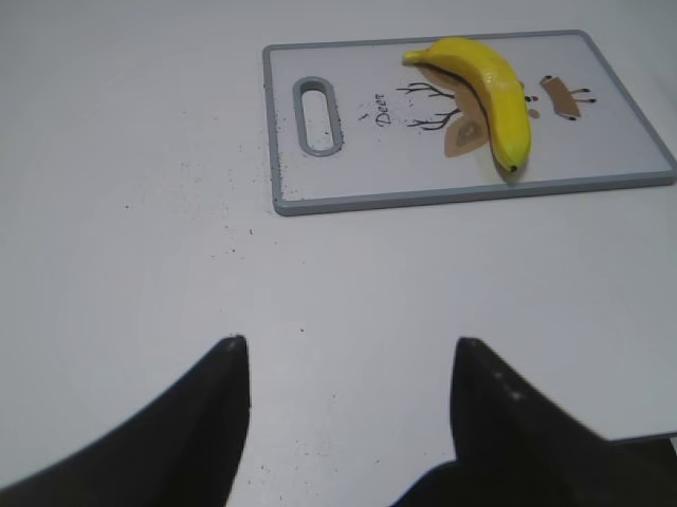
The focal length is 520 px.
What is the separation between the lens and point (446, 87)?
20.62 inches

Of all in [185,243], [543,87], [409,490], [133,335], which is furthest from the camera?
[543,87]

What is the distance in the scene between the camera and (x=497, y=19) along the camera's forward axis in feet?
1.966

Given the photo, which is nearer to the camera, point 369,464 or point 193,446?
point 193,446

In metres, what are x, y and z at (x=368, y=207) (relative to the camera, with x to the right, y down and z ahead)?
(0.023, -0.027, 0.439)

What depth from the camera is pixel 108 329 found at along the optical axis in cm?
37.3

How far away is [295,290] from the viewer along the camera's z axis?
15.44 inches

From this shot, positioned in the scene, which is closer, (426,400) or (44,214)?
(426,400)

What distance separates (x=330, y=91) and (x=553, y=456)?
0.483 m

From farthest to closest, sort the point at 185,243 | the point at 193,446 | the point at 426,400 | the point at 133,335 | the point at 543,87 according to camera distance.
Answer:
the point at 543,87 > the point at 185,243 > the point at 133,335 > the point at 426,400 > the point at 193,446

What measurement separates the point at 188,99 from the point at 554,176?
353 mm

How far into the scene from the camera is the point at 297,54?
0.555 meters

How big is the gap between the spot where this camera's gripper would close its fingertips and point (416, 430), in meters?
0.236

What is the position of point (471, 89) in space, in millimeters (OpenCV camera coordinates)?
(130, -150, 521)

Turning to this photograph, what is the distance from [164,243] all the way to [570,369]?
31.6 centimetres

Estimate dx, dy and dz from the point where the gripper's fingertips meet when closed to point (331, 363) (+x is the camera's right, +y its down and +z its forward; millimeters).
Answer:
(-9, 54, 239)

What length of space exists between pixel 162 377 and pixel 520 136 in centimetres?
34.1

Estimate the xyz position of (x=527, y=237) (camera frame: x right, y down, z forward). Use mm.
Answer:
(151, -2, 424)

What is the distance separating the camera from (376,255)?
413mm

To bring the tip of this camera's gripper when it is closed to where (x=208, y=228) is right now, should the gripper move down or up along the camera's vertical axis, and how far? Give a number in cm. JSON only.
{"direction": "up", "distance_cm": 4.1}

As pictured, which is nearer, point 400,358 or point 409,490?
point 409,490

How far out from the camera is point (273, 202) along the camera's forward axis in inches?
17.20

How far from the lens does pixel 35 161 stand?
468 mm

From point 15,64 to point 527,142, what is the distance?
0.520 m

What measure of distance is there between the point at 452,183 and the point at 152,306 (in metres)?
0.263

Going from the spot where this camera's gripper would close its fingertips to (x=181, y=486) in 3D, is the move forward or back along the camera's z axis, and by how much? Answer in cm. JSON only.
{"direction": "back", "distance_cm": 4.4}

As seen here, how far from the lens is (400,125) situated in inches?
19.39
